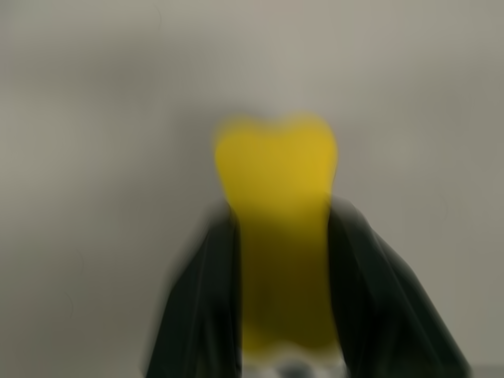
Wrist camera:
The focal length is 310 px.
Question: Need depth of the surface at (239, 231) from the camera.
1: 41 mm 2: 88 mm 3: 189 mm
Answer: 2: 88 mm

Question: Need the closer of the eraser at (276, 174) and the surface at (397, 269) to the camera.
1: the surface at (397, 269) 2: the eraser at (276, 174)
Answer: 1: the surface at (397, 269)

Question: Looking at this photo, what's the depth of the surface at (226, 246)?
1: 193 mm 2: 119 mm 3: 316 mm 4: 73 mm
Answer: 4: 73 mm

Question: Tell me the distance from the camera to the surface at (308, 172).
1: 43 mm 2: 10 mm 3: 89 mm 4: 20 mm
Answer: 3: 89 mm

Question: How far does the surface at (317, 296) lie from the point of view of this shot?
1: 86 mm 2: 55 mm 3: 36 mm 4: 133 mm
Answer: 1: 86 mm

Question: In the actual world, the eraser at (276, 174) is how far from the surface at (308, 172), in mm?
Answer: 9 mm

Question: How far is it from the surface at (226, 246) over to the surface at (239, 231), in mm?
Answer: 15 mm

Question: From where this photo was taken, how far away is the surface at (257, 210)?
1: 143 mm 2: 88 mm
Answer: 2: 88 mm

